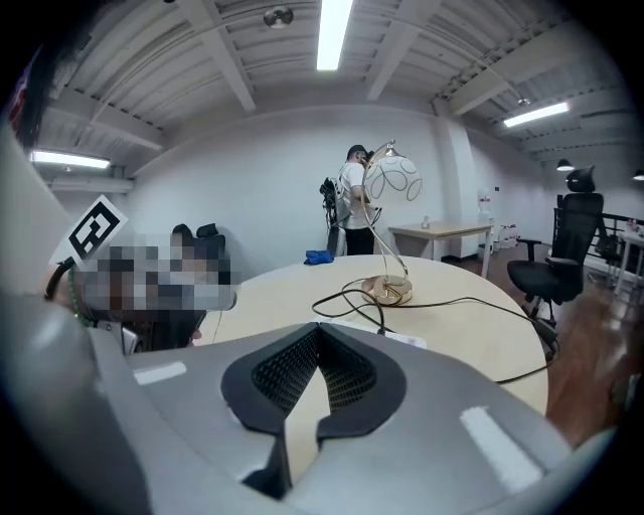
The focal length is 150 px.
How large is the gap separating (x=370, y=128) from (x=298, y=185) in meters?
1.328

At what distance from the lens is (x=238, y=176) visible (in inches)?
68.86

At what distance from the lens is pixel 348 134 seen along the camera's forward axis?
5.665 feet

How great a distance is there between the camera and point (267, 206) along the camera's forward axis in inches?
73.44

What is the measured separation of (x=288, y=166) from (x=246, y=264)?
4.702 feet

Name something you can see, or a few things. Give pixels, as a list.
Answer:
- strip (411, 342)
- plug (382, 327)

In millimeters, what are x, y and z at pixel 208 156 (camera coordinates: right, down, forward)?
(-1604, -1376, 1636)

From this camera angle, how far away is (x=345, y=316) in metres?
0.345

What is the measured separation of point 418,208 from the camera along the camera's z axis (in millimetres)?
2007

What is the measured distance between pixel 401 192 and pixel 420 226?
5.727 ft

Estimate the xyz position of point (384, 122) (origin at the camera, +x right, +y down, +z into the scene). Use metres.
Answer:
(0.906, -1.904, 1.702)

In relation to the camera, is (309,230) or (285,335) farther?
(309,230)

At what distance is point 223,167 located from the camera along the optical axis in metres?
1.699

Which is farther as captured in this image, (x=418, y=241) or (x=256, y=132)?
(x=418, y=241)

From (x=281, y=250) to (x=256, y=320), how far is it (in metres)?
1.681

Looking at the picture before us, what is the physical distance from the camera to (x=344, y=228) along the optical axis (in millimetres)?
1333

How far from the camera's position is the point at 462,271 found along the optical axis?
436mm

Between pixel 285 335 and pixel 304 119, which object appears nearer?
pixel 285 335
